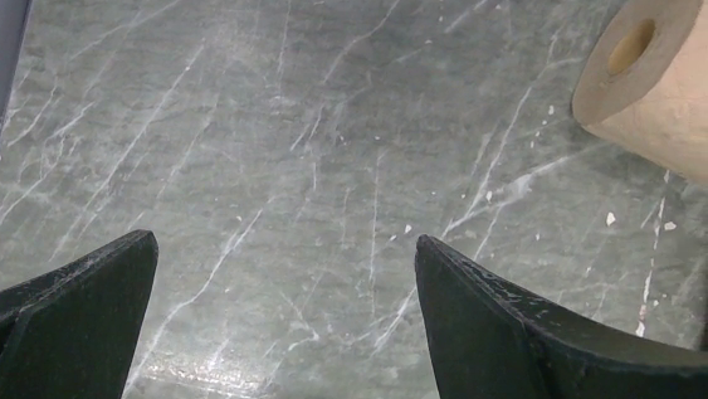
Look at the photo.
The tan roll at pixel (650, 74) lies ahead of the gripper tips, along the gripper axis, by 16 cm.
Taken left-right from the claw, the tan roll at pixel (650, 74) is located 21 cm right.
